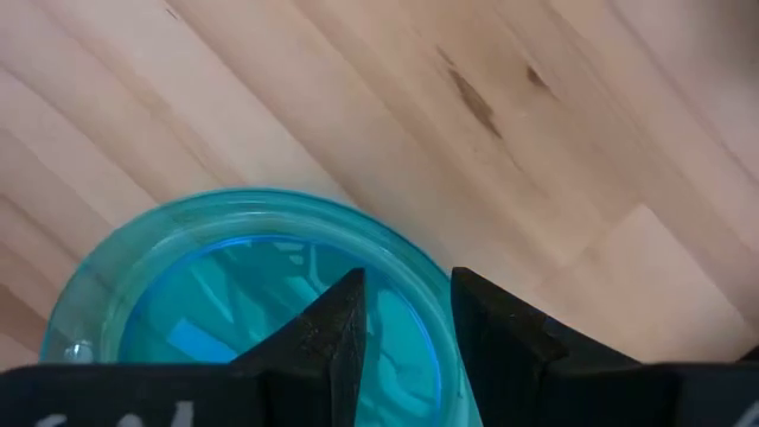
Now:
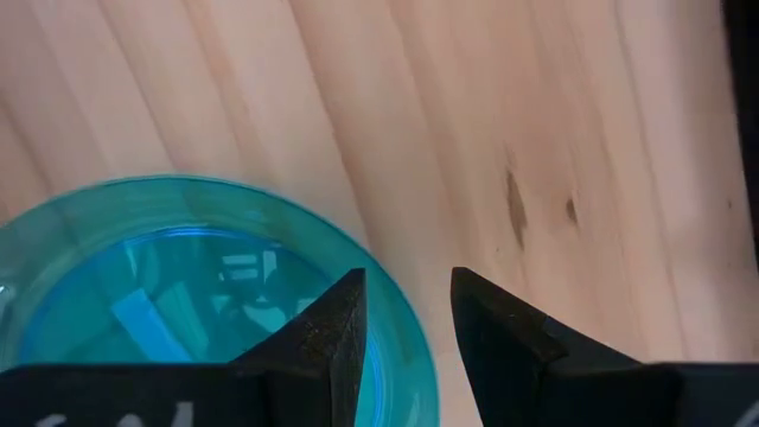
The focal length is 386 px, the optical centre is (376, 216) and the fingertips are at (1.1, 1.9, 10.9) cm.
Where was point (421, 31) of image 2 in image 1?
out of view
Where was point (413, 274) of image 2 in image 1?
[417, 225]
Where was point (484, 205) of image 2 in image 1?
[442, 114]
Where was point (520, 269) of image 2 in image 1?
[508, 159]
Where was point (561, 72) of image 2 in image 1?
out of view
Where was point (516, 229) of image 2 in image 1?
[484, 121]
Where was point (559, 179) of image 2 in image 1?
[506, 53]
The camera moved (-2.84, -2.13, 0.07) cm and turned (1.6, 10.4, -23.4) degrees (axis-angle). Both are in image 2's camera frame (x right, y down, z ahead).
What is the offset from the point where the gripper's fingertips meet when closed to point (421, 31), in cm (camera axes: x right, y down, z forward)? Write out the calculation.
In image 1: out of view, so can't triangulate
Estimated depth: about 12.6 cm
Right of the camera = (x - centre x) * depth / focal length = (421 - 376) * 12.6 / 386 = 1.5 cm
Down from the camera = (y - centre y) * depth / focal length = (31 - 216) * 12.6 / 386 = -6.0 cm
From the fingertips = (right, down, depth) - fingertips = (1.5, -6.0, 12.6) - (1.1, 1.9, 10.9) = (0.4, -7.9, 1.7) cm
If I closed now, would that point be between the fingertips? no
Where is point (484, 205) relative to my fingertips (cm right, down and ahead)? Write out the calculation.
In image 1: (442, 114)
Lens distortion: small
Without the rotation = (442, 114) rotated by (-1.6, -10.4, 23.4) degrees = (405, 147)
Parallax in x = 405 - 484 = -79 px
Pixels from centre = 405 - 376 = 29 px
Depth = (focal length * move right - pixels from centre * move ahead) / parallax = (386 * (-2.84) - 29 * 0.07) / (-79) = (-1096.24 - 2.03) / (-79) = -1098.27 / (-79) = 13.9 cm
Right of the camera = (x - centre x) * depth / focal length = (484 - 376) * 13.9 / 386 = 3.9 cm
Down from the camera = (y - centre y) * depth / focal length = (205 - 216) * 13.9 / 386 = -0.4 cm
From the fingertips = (right, down, depth) - fingertips = (3.9, -0.4, 13.9) - (1.1, 1.9, 10.9) = (2.8, -2.3, 3.0) cm
If I closed now, would that point be between the fingertips? no
